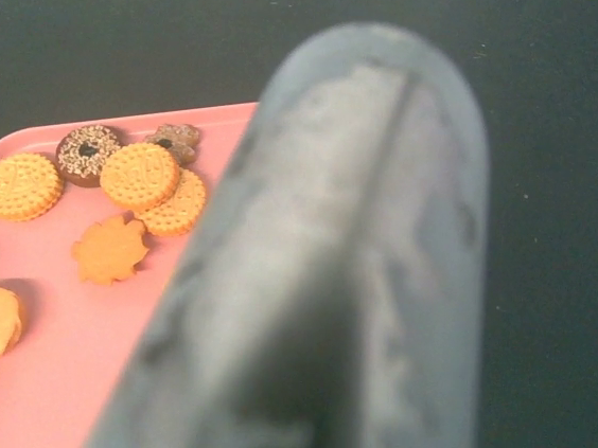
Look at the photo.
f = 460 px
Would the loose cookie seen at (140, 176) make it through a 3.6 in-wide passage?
Yes.

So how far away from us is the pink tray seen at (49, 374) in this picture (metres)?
0.241 m.

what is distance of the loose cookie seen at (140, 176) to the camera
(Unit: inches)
11.1 in.

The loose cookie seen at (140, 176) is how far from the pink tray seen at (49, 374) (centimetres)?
11.9 cm.

